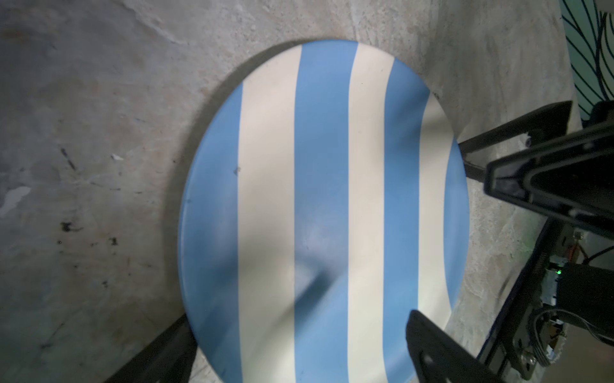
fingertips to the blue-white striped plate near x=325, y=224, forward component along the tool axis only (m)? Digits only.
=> 0.037
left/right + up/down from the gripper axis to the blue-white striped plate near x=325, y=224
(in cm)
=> 1.3 right, 2.3 up
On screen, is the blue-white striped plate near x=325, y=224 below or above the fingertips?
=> above
